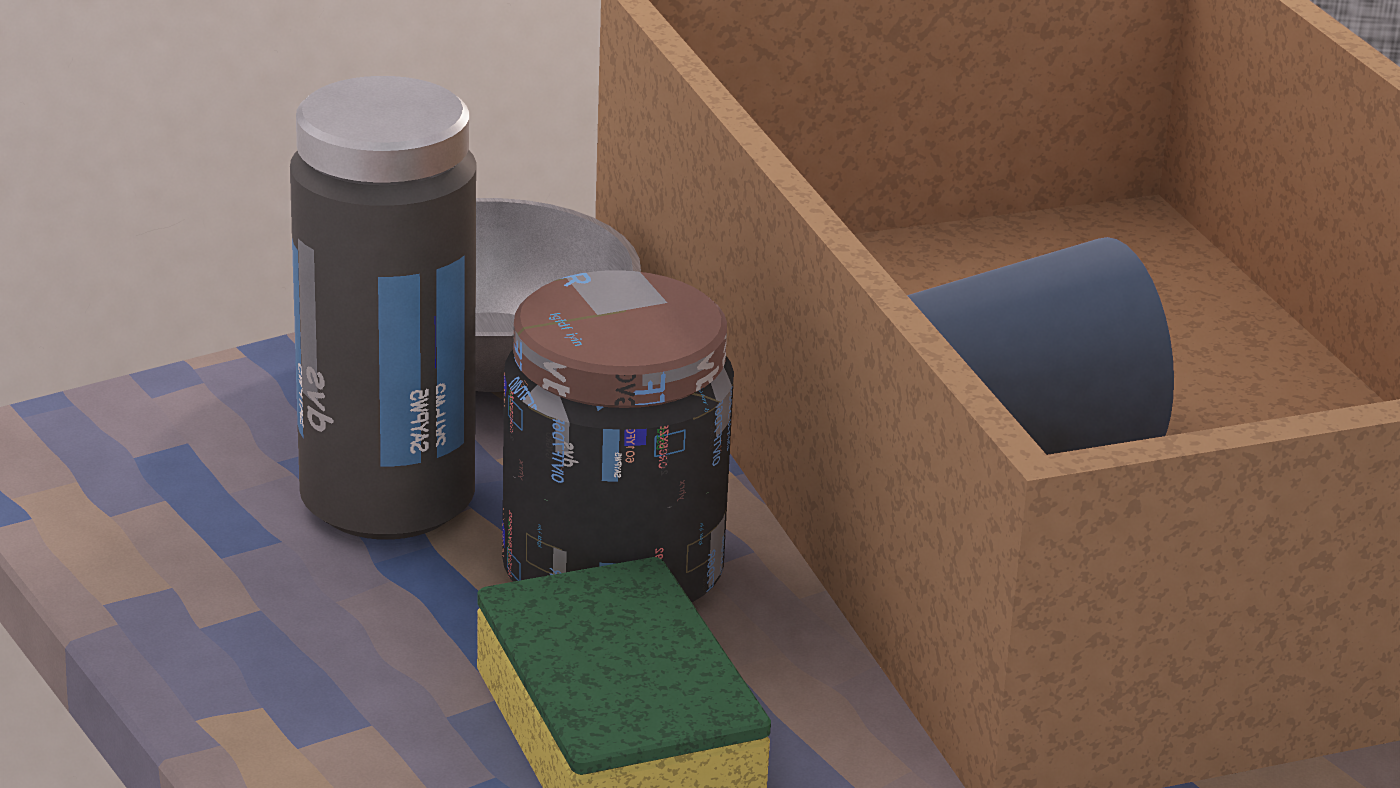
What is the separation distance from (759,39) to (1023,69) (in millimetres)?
119

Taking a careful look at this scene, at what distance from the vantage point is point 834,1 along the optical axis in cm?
117.4

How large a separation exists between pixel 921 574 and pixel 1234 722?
0.105 metres

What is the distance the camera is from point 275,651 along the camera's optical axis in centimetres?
96.1

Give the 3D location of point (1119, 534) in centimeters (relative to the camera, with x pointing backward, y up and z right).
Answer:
(-86.1, -4.0, 12.0)

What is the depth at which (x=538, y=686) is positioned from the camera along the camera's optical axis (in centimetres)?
89.7

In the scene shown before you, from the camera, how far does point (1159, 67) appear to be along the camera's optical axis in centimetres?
124.2

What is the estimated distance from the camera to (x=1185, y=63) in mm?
1236

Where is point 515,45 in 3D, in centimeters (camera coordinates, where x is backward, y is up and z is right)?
(-158.9, 18.5, -9.8)

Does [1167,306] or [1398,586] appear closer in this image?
[1398,586]

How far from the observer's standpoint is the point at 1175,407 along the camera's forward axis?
111.6 cm

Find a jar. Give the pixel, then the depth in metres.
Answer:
(384, 305), 0.970 metres

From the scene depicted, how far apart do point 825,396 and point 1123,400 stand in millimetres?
114

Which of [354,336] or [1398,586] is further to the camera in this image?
[354,336]

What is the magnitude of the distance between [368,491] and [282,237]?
0.578 meters

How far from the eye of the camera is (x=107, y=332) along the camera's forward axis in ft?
5.012

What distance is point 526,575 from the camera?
98.2 cm

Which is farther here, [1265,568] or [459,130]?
[459,130]
